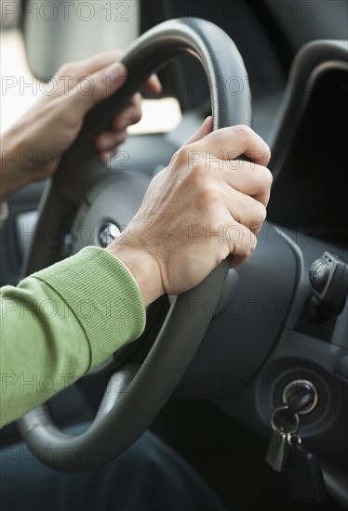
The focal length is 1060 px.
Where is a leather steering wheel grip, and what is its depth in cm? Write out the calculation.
Position in the image: (179, 323)
Opposite edges: (89, 468), (194, 19)
Apparent span = √((194 - 89)² + (468 - 19)²) = 461 px
True span ≈ 36.7 cm
Distance from the camera = focal length × true span / apparent span = 1060 × 36.7 / 461 = 84.4 cm
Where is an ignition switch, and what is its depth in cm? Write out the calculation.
Position in the image: (300, 397)
Opposite edges: (288, 415), (309, 381)
Apparent span = √((309 - 288)² + (415 - 381)²) = 40 px
True span ≈ 3.6 cm
Distance from the camera = focal length × true span / apparent span = 1060 × 3.6 / 40 = 95.4 cm
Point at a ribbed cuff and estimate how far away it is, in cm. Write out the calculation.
Position in the image: (100, 299)
Opposite edges: (72, 256), (127, 342)
Apparent span = √((127 - 72)² + (342 - 256)²) = 102 px
True span ≈ 7.5 cm
Distance from the camera = focal length × true span / apparent span = 1060 × 7.5 / 102 = 77.9 cm
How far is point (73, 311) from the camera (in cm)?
76.5
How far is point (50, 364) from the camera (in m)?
0.76
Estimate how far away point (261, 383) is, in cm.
98.2
